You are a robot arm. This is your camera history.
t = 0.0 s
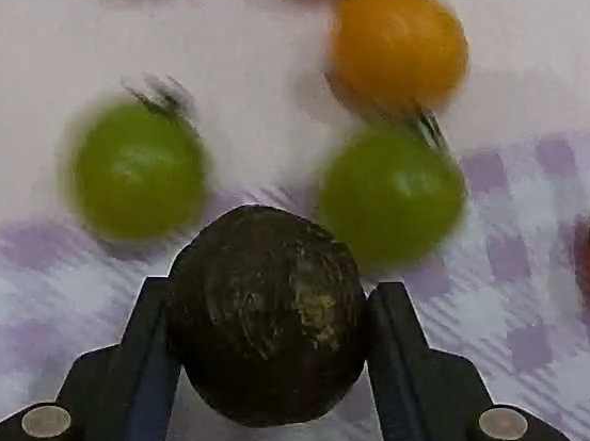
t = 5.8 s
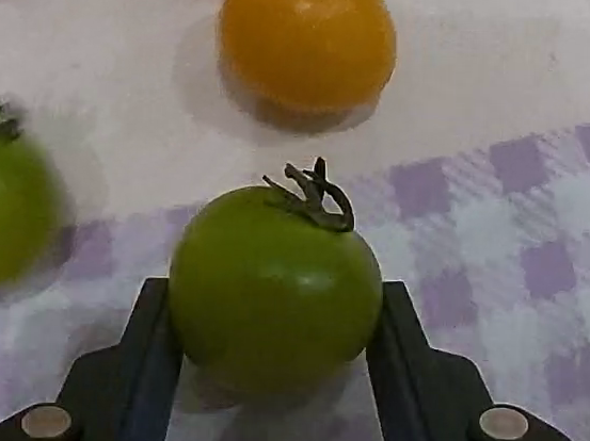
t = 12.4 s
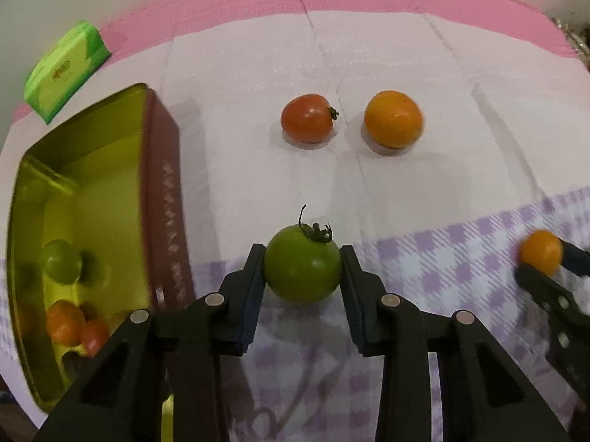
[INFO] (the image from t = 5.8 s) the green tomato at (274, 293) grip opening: 35 millimetres
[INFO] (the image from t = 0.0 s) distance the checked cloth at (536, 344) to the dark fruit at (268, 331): 101 millimetres
